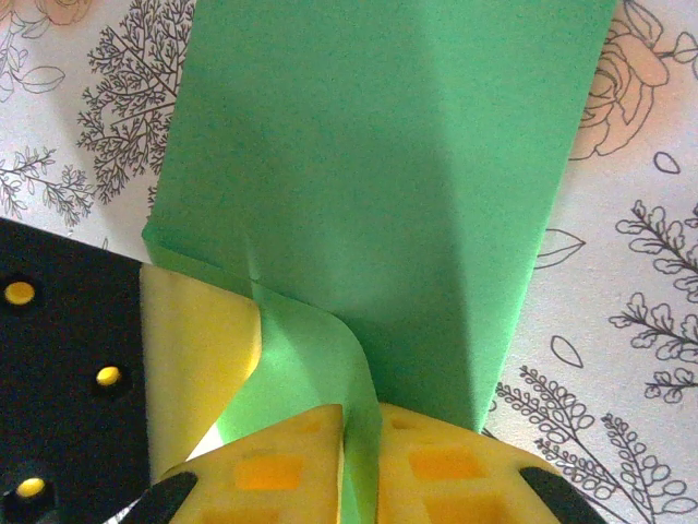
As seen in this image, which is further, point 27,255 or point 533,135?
point 533,135

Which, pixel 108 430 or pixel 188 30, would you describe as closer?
pixel 108 430

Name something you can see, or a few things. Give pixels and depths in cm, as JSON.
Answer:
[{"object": "paper", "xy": [382, 164], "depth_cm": 9.0}]

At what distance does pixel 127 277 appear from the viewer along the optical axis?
65 millimetres

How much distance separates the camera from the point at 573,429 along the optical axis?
79 millimetres

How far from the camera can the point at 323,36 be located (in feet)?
0.315

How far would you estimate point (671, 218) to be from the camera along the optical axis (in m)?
0.072

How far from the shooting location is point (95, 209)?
0.126 m

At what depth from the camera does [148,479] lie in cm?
6.6

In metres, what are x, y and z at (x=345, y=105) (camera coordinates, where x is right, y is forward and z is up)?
(-0.002, 0.094, 0.034)

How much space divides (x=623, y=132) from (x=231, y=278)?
0.088 m

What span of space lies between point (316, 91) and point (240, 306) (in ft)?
0.167

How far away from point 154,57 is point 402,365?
105 millimetres

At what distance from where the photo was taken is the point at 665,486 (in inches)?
2.88

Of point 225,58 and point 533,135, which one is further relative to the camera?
point 225,58

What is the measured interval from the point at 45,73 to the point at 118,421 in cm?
12.5

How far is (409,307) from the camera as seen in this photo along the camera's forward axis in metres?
0.089

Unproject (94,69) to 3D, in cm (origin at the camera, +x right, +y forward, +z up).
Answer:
(-7.7, 12.5, 5.7)
